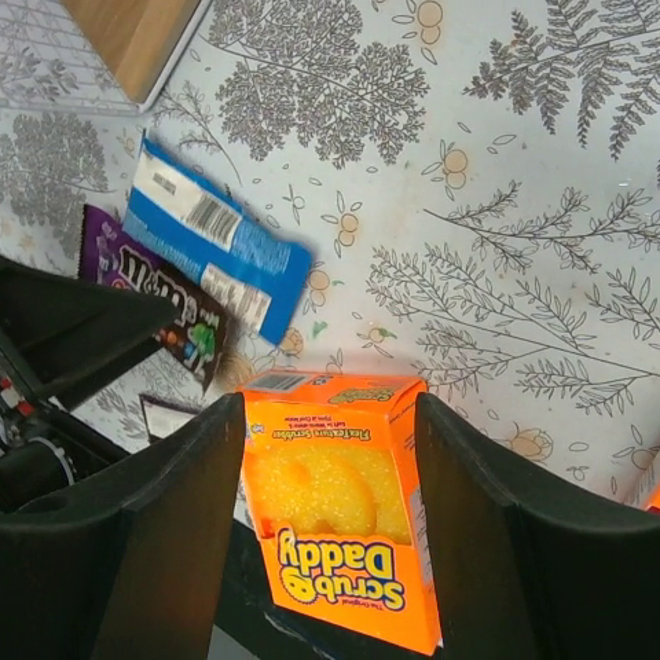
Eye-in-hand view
camera range to the blue packet at (182, 216): 32.3 centimeters.
the purple packet at (114, 260) left-right relation to gripper: Left.
sideways move to the blue packet at (182, 216): Left: 9.0 centimeters.
